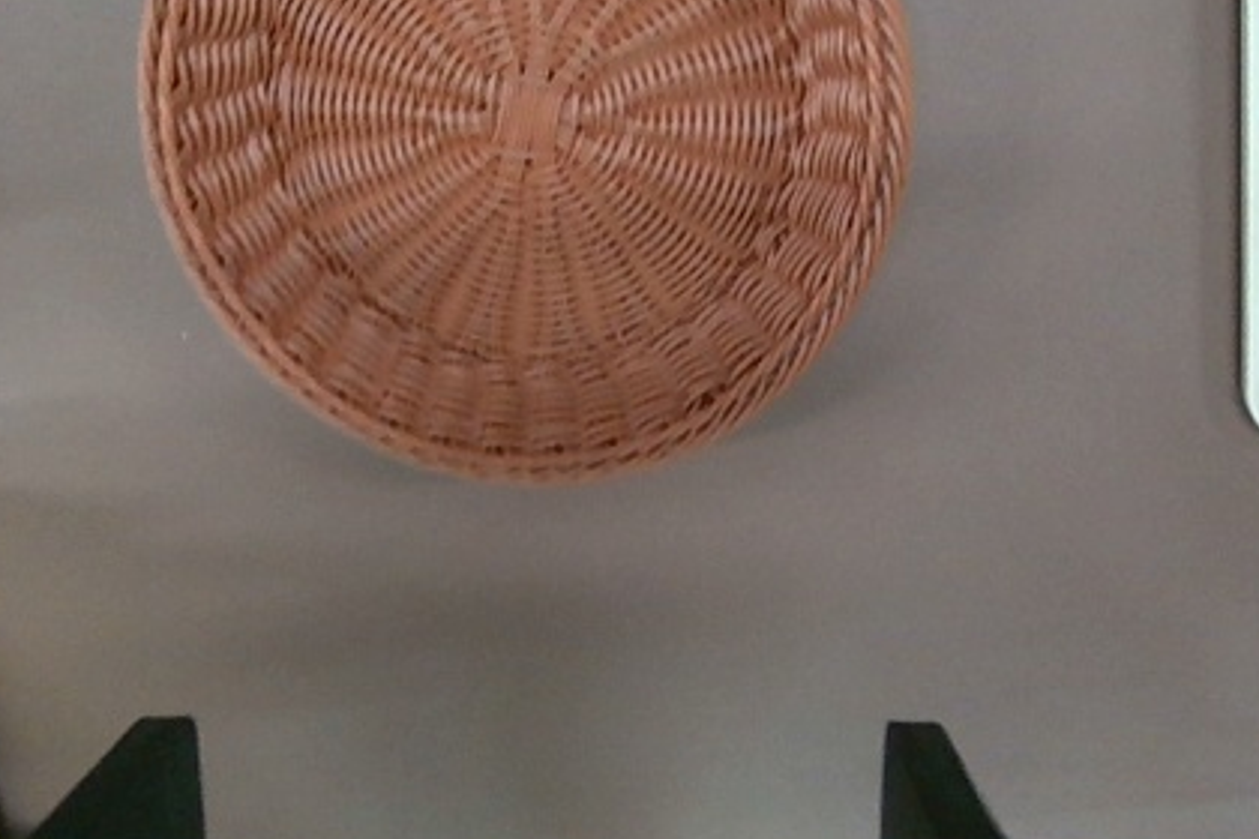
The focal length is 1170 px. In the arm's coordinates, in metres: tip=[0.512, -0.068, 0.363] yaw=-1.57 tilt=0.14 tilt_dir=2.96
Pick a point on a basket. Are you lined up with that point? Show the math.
Basket: pixel (526, 52)
Going straight down, the gripper lands at: (623, 244)
Offset right in the picture ≈ -0.037 m
Offset up in the picture ≈ 0.080 m
Picture right, in the arm's axes = (cos(yaw), sin(yaw)) = (cos(-1.57), sin(-1.57)) = (0.001, -1.000)
Picture up, in the arm's axes = (-sin(yaw), cos(yaw)) = (1.000, 0.001)
Move = offset right × picture right + offset up × picture up = -0.037 × (0.001, -1.000) + 0.080 × (1.000, 0.001) = (0.080, 0.037) m
New position = tip + move = (0.512, -0.068) + (0.080, 0.037) = (0.592, -0.031) m
Length of the move = √(0.080² + 0.037²) = 0.088 m
Lined up (within 0.02 m)? 0.088 ≥ 0.02, so no
